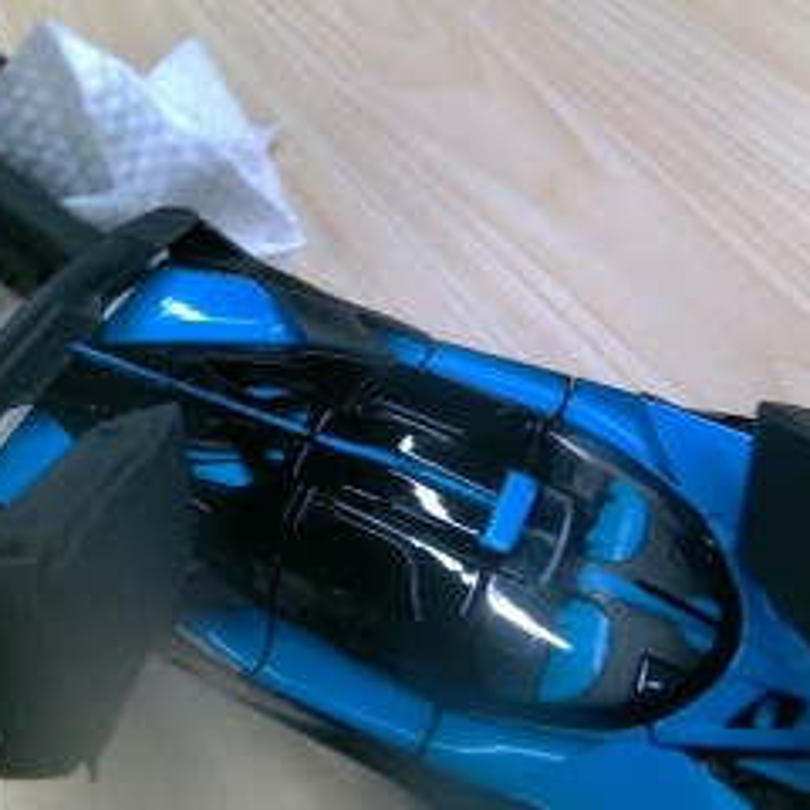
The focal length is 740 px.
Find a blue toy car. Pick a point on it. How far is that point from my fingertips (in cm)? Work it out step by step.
Where the fingertips would meet: at (458, 447), depth ≈ 11.2 cm
Blue toy car: at (467, 595), depth ≈ 9.3 cm
Ahead = object depth − fingertip depth = 9.3 − 11.2 = -1.9 cm
Right of the fingertips ≈ 0.0 cm
Down from the fingertips ≈ 1.8 cm
Total distance = √(ahead² + right² + down²) = √((-1.9)² + 0.0² + 1.8²) = 2.6 cm
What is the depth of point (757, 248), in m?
0.162
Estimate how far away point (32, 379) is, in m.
0.120
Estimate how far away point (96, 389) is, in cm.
11.9
